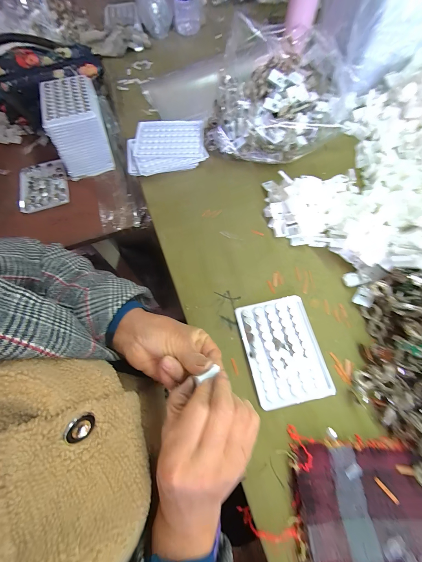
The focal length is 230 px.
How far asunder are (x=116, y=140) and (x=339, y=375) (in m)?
0.591

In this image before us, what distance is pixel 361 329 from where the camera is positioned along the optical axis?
31.7 centimetres

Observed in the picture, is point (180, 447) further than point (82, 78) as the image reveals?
No

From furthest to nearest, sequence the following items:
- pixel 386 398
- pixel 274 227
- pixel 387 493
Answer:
pixel 274 227 > pixel 386 398 > pixel 387 493

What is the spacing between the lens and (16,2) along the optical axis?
2.110 feet

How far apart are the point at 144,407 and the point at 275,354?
0.181 metres

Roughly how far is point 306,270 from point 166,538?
33.3 cm

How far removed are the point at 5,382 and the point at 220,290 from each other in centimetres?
24.5

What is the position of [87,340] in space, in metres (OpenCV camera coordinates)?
(-0.129, 0.063, 0.239)

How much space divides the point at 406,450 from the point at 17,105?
2.701ft

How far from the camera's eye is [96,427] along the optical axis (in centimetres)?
19.2

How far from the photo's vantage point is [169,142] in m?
0.432

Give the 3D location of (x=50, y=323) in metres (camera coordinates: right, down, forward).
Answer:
(-0.149, 0.040, 0.212)

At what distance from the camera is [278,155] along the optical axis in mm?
424

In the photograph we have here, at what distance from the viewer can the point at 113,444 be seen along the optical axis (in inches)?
7.60

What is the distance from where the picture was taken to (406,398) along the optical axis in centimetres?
25.1

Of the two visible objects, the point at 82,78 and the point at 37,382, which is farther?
the point at 82,78

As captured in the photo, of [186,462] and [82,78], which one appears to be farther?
[82,78]

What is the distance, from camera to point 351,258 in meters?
0.340

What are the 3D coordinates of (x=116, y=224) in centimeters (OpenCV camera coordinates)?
(-18.6, -11.2, 45.0)

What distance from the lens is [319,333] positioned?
12.43 inches

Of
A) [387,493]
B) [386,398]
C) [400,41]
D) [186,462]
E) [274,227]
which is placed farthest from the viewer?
[400,41]

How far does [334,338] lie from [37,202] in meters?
0.592
